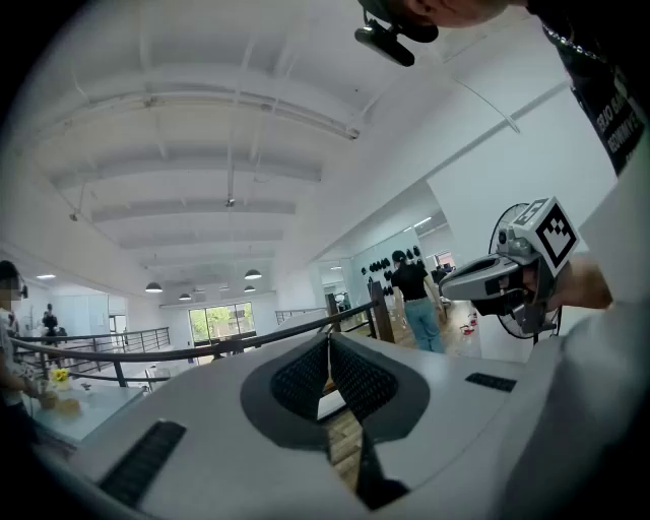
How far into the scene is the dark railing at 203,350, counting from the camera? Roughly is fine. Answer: The dark railing at 203,350 lies at roughly 3 ft from the camera.
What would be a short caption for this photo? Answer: Gripper view of a bright white workspace
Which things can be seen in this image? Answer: In view are gripper jaws, a handheld device with a square marker, a fan, railings, ceiling lights, windows, a table and several people.
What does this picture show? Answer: A fisheye view past a gripper's dark jaws shows a large white room with railings, a few people, and a hand holding a device with a black-and-white marker.
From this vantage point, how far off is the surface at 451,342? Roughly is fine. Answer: The surface at 451,342 lies at roughly 6 ft from the camera.
